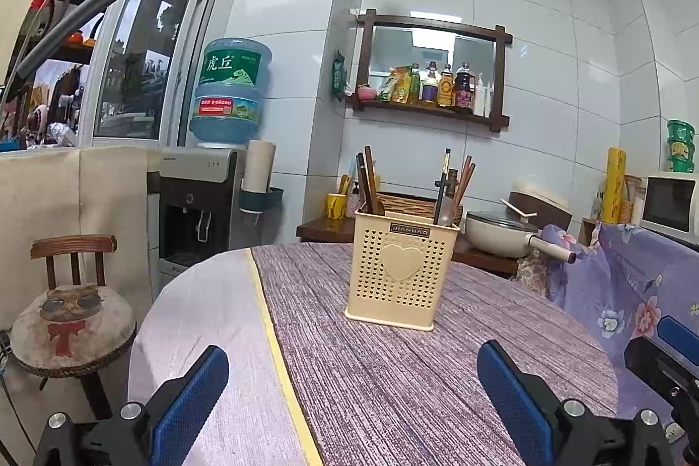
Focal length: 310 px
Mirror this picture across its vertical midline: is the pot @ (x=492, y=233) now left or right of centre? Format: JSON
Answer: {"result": "left"}
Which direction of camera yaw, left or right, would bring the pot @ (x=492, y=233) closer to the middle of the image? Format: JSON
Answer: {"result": "right"}
